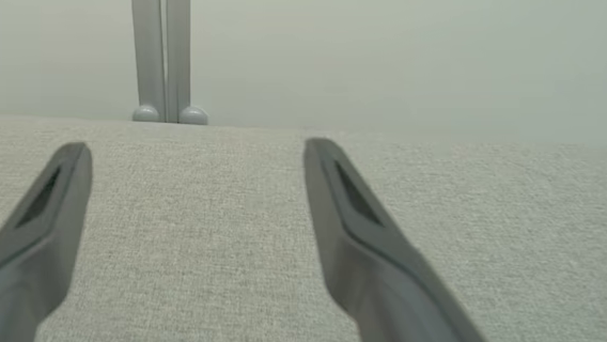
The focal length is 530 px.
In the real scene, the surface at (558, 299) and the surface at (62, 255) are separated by 27.2 cm, point to point.
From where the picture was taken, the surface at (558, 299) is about 29.7 cm away.
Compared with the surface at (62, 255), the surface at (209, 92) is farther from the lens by 62.7 cm.
